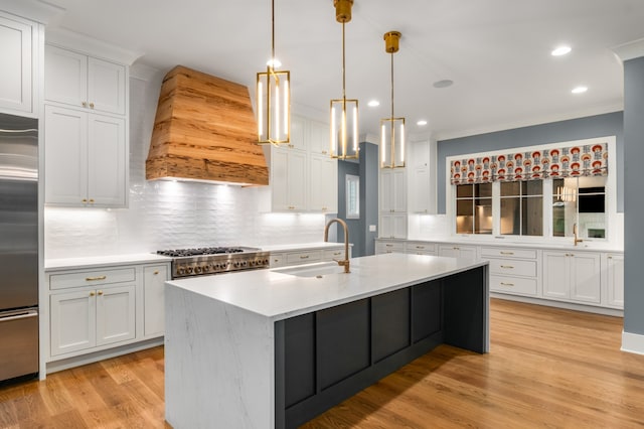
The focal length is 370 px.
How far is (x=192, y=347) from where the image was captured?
2.03m

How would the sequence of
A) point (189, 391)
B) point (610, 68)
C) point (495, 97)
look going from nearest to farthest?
point (189, 391) → point (610, 68) → point (495, 97)

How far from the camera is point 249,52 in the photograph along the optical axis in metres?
3.56

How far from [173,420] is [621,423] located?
2.73m

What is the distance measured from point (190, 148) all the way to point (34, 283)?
1.74m

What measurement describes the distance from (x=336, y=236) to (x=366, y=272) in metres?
5.87

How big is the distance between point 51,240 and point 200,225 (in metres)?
1.46

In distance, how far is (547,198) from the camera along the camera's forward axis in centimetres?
575

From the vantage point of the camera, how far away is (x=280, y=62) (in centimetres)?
374

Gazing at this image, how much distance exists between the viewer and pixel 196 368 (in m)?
2.01

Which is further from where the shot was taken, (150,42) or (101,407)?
(150,42)

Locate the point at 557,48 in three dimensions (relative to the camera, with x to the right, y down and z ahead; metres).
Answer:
(2.21, -1.55, 3.46)

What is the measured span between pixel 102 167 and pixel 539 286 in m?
5.69

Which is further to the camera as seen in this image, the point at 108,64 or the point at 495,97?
the point at 495,97

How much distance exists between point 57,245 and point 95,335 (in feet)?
3.10

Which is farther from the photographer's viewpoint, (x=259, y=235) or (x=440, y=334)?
(x=259, y=235)

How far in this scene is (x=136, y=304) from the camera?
339 centimetres

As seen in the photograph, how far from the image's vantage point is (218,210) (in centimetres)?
460

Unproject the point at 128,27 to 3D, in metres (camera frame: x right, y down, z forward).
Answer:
(-1.62, -1.56, 3.09)

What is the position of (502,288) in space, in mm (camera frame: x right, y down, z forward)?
(2776, 1137, 5668)

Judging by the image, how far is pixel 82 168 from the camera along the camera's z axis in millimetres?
3287

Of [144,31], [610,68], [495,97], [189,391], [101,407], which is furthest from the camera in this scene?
[495,97]

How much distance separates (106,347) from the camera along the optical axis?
3.22 metres
